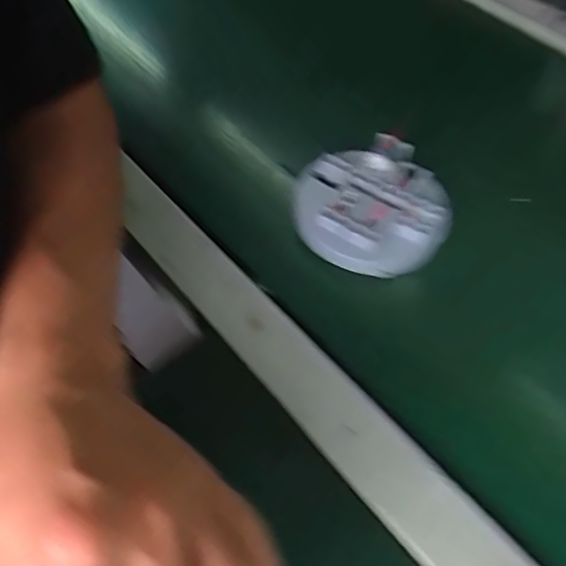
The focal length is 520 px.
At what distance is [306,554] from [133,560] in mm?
129

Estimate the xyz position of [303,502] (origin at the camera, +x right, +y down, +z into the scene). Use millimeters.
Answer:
(11, 120, 282)

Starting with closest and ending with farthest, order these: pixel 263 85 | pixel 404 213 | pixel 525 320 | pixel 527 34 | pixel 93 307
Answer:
pixel 93 307, pixel 404 213, pixel 527 34, pixel 525 320, pixel 263 85

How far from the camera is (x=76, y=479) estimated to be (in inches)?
7.29

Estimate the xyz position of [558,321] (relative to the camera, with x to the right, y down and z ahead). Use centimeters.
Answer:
(39.5, 5.6, 74.5)

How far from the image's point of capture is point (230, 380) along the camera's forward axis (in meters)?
0.30

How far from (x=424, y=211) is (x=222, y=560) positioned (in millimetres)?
250

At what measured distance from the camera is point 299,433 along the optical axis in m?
0.29

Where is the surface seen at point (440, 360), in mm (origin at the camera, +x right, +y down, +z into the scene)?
(297, 146, 979)

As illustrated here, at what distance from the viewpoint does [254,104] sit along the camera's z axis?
3.053ft

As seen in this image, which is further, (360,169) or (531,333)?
(531,333)

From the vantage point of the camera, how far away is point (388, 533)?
0.867 feet

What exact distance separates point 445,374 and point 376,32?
0.63m

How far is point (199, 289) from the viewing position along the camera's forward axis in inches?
13.11

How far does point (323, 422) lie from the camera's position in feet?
0.94

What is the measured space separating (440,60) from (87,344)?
2.020 ft

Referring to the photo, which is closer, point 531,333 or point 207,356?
point 207,356

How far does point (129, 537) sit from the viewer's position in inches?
7.11

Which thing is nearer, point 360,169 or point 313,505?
point 313,505

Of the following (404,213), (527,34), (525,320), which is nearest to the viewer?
(404,213)

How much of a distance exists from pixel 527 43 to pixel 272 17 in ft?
1.36

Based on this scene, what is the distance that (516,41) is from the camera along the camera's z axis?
55.0 centimetres
